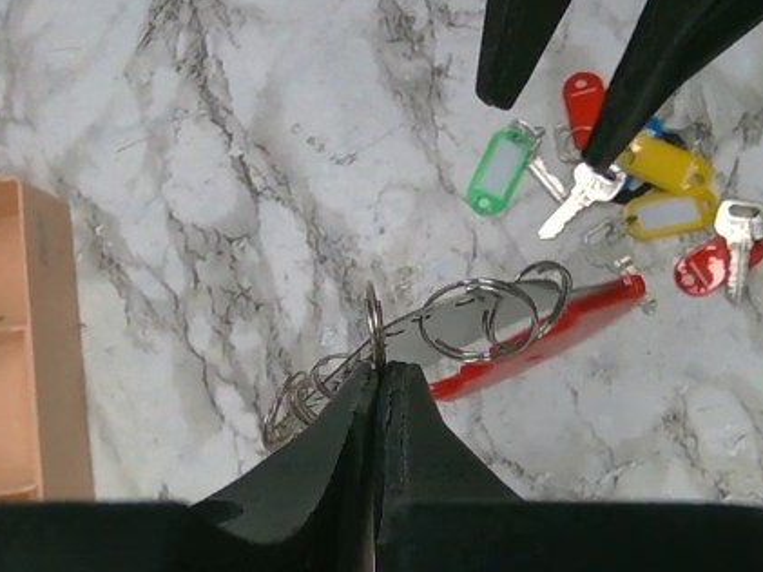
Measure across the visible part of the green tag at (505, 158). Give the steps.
True size ≈ 5.1 cm
Opposite edges: (478, 213), (520, 129)
Size in pixels = √((520 - 478)² + (213 - 129)²) = 94 px
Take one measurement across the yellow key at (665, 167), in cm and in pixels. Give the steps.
True size ≈ 2.3 cm
Opposite edges: (656, 188), (676, 147)
Size in pixels = √((676 - 656)² + (188 - 147)²) = 46 px
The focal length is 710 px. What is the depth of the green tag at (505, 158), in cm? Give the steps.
Depth = focal length · true size / size in pixels = 710 · 5.1 / 94 = 38.5 cm
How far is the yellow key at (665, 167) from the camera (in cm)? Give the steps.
Depth = focal length · true size / size in pixels = 710 · 2.3 / 46 = 35.5 cm
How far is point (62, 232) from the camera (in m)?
0.400
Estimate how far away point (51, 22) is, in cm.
44.0
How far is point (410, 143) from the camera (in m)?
0.389
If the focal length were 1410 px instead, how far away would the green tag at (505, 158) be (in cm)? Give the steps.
Depth = focal length · true size / size in pixels = 1410 · 5.1 / 94 = 76.5 cm
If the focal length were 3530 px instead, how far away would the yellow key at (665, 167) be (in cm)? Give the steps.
Depth = focal length · true size / size in pixels = 3530 · 2.3 / 46 = 176.5 cm
